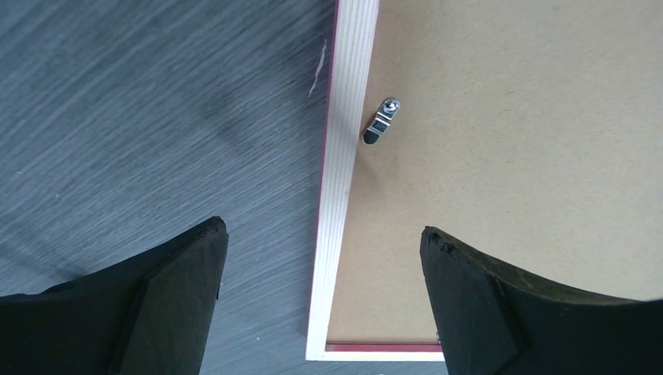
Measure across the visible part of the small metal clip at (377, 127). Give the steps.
True size ≈ 2.5 cm
Edges: (367, 144), (395, 99)
Size in the image = sqrt((395 - 367)^2 + (144 - 99)^2) = 53 px
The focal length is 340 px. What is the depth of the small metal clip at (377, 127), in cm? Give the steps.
Distance = focal length * true size / size in the image = 340 * 2.5 / 53 = 16.0 cm
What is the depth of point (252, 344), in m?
0.28
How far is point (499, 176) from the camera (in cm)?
17.9
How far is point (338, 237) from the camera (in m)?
0.20
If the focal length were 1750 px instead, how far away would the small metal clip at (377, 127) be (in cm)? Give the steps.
Distance = focal length * true size / size in the image = 1750 * 2.5 / 53 = 82.5 cm
